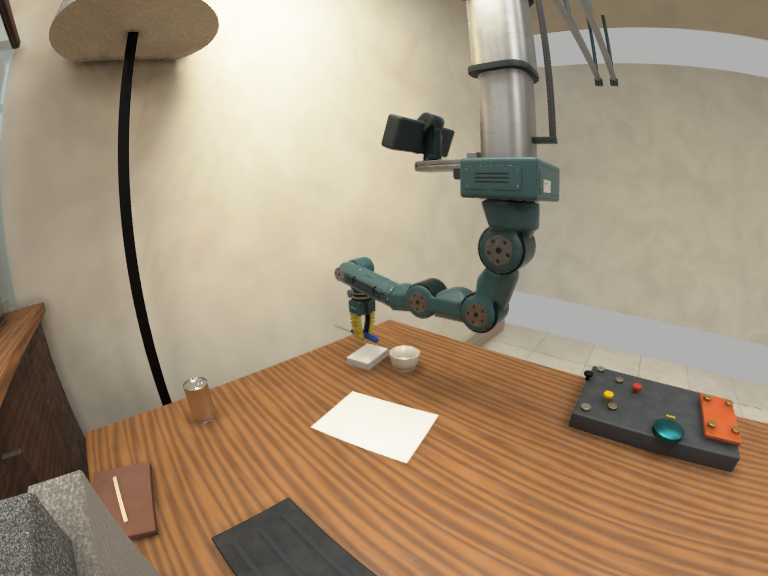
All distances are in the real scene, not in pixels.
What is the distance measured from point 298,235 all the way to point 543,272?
380.5cm

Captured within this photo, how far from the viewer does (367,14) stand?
143.2cm

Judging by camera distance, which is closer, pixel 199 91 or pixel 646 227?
pixel 199 91

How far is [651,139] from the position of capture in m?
2.826

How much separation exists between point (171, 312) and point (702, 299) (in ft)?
16.106

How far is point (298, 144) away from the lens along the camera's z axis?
1.352 metres

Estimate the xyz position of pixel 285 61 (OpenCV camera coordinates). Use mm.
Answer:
(-430, -989, 1197)

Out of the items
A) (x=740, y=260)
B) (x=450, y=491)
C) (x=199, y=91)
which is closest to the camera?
(x=450, y=491)

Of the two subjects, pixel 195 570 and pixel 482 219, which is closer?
pixel 195 570

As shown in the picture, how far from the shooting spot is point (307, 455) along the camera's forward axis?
0.695 metres

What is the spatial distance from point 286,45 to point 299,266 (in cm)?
102.2

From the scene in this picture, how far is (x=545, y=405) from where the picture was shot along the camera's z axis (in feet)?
2.749

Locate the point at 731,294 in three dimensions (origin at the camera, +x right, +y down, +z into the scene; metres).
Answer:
(4.109, 0.077, 2.456)

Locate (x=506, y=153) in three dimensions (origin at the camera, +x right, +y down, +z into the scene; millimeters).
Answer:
(237, -261, 588)

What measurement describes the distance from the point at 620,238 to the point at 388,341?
12.080ft

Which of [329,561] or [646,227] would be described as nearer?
[329,561]

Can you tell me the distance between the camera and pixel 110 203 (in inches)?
33.25

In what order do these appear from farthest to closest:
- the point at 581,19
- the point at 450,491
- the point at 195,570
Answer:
the point at 581,19 → the point at 450,491 → the point at 195,570

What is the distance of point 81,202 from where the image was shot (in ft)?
2.506

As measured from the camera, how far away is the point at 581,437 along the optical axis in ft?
2.250

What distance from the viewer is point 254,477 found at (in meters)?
0.613

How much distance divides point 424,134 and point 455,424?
0.723 m

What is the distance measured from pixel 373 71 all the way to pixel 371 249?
991 mm
